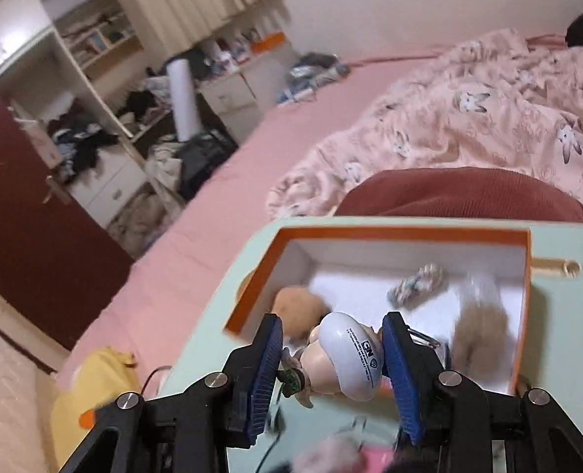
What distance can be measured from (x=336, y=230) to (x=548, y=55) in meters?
1.01

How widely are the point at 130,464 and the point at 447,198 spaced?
35.9cm

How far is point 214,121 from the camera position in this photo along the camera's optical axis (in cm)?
175.4

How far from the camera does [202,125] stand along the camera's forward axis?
1765 millimetres

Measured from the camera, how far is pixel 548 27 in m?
0.64

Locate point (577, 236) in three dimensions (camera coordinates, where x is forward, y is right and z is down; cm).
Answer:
(18.8, 26.1, -0.2)

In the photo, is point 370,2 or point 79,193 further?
point 79,193

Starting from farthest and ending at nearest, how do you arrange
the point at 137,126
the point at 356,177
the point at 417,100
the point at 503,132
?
the point at 137,126 > the point at 356,177 > the point at 417,100 > the point at 503,132

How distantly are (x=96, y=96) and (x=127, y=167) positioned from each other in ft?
1.81

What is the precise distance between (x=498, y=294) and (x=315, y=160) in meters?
0.59

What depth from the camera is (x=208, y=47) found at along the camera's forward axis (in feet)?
5.96

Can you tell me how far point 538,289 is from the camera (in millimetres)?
192

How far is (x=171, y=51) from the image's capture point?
5.805 ft

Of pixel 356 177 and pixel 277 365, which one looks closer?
pixel 277 365

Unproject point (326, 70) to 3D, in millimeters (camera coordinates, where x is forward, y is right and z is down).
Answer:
(1384, 155, -845)

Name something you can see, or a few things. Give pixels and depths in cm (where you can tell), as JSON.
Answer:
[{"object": "small figurine", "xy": [349, 359], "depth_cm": 10.7}, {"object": "box", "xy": [524, 283]}]

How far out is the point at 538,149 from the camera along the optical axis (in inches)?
15.06

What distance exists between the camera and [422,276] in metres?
0.26
